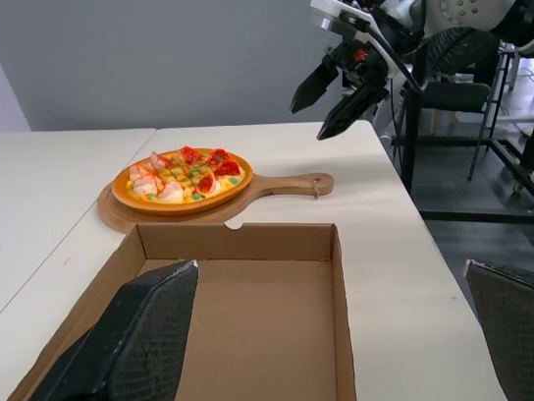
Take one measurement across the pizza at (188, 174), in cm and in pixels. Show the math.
True size ~ 13.8 cm
Edges: (129, 180), (242, 169)
Apparent size = sqrt((242 - 129)**2 + (180 - 169)**2) = 114 px
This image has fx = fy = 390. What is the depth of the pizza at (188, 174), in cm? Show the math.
Depth = focal length * true size / apparent size = 390 * 13.8 / 114 = 47.2 cm
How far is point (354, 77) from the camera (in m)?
0.427
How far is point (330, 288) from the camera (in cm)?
34.8
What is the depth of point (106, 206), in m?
0.478
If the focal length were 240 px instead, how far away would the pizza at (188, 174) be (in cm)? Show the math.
Depth = focal length * true size / apparent size = 240 * 13.8 / 114 = 29.1 cm
